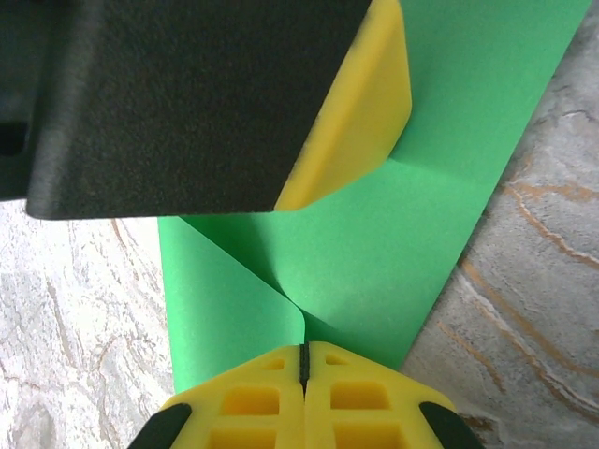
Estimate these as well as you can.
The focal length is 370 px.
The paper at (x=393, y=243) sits 8.9 cm from the camera.
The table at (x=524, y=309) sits 7.4 cm from the camera.
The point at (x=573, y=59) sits 7.5 cm from the camera.
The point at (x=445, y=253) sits 8.3 cm from the camera.
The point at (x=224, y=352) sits 11.0 cm from the camera.
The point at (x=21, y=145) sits 5.0 cm from the camera.
